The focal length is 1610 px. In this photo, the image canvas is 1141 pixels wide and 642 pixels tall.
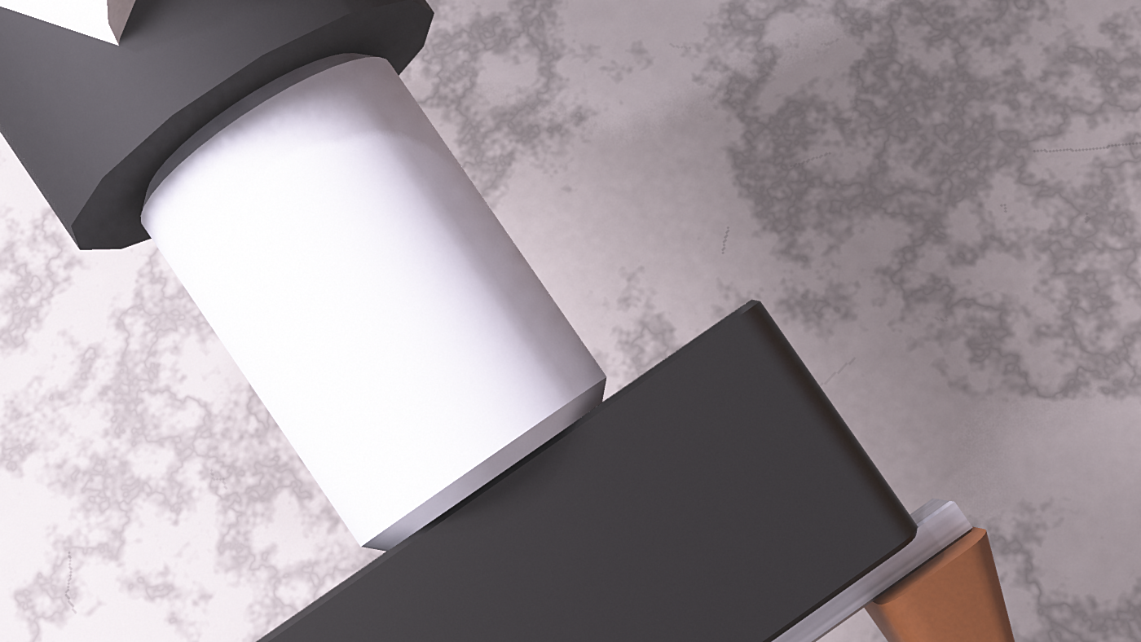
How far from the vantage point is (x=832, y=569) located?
9.72 inches

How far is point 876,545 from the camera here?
247mm

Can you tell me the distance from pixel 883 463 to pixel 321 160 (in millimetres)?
199

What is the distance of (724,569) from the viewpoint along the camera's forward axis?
0.246 m

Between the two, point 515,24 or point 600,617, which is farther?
point 515,24

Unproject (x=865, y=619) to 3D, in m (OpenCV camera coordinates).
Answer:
(0.071, 0.071, 0.384)

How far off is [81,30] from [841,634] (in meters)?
0.234

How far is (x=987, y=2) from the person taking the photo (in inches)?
16.84

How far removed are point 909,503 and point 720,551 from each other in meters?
0.156

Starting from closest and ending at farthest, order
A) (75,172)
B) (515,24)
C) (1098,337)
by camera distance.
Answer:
(75,172)
(1098,337)
(515,24)

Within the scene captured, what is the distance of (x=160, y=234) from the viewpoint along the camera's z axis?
255 millimetres

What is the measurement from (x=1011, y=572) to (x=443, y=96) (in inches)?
7.73

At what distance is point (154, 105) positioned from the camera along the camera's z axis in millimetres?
233

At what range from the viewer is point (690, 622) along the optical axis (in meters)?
0.246

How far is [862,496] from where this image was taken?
0.248 metres

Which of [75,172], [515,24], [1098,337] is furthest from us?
[515,24]

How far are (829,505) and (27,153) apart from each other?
0.136 metres

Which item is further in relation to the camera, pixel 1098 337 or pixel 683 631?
pixel 1098 337

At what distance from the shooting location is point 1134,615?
0.374m

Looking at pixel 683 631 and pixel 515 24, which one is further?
pixel 515 24

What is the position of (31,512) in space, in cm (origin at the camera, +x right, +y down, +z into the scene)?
(-14.4, 5.1, 42.8)

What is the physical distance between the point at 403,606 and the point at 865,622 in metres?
0.171

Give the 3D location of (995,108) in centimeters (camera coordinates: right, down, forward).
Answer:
(11.1, -5.5, 41.8)
